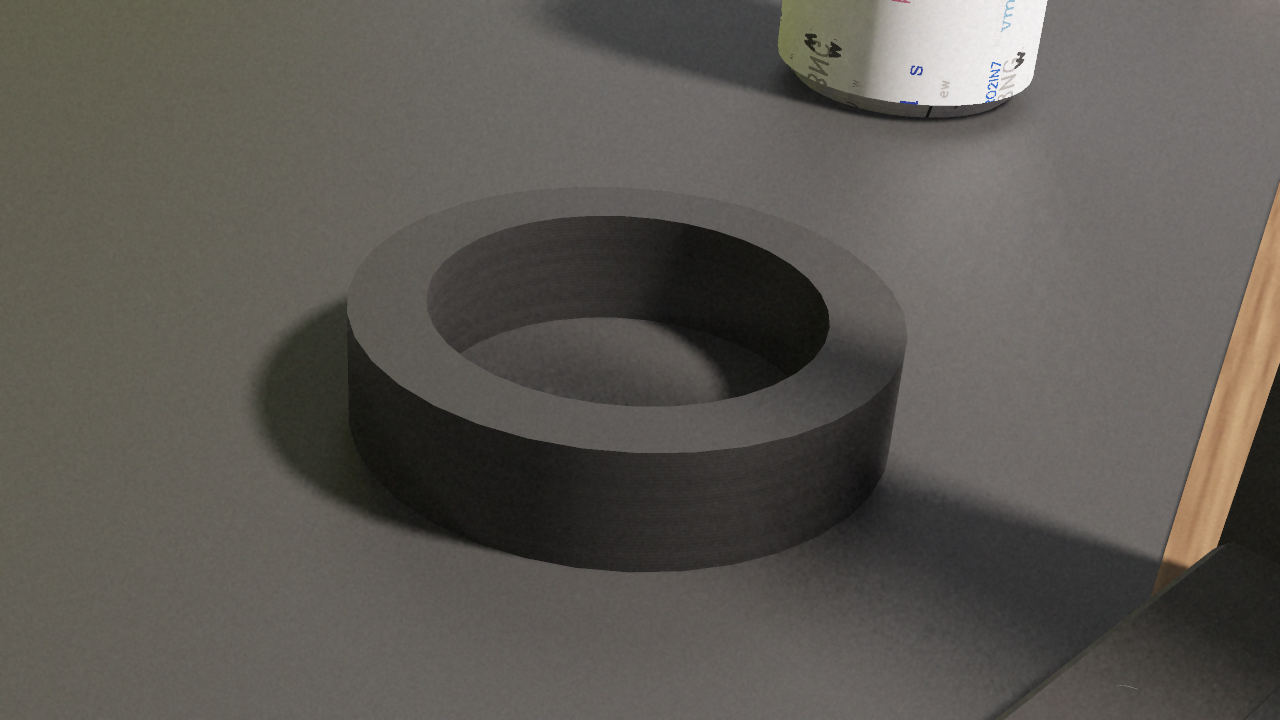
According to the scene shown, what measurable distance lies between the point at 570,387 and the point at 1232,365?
143 mm

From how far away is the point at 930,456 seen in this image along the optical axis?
0.333 metres

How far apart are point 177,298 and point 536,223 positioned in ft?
0.258

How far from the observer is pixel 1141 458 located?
337mm

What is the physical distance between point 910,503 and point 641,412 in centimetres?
5.8

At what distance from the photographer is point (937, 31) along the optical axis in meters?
0.469

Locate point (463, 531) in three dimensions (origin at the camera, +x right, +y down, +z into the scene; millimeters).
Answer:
(-30, 30, 299)

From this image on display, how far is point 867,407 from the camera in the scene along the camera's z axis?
11.91 inches

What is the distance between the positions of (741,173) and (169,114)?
0.150 m

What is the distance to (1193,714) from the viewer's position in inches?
9.95

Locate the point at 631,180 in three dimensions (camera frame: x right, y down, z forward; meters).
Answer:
(-0.002, -0.045, 0.436)

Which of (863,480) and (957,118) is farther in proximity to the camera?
(957,118)

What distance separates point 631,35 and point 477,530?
0.879ft

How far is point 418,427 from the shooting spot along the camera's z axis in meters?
0.296

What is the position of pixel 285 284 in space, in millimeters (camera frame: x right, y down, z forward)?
(-77, -16, 376)

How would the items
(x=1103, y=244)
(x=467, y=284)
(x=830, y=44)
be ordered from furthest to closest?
(x=830, y=44) > (x=1103, y=244) > (x=467, y=284)

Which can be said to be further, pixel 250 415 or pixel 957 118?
pixel 957 118

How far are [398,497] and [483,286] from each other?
6.1cm

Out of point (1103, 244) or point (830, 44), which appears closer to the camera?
point (1103, 244)

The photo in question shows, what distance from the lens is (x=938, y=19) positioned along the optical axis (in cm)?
46.7

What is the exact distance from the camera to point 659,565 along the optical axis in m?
0.294

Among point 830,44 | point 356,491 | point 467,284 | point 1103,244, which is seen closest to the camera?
point 356,491

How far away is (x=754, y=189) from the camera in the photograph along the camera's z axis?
437mm
